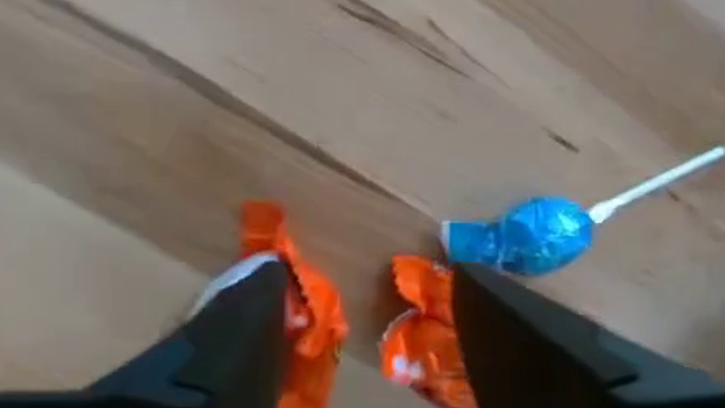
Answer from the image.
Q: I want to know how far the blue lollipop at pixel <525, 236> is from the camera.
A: 140 mm
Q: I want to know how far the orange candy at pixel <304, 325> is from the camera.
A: 118 mm
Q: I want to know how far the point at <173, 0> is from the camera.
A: 126 mm
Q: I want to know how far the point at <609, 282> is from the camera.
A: 163 mm
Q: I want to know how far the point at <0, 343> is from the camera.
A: 135 mm
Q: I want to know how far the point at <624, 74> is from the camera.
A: 151 mm
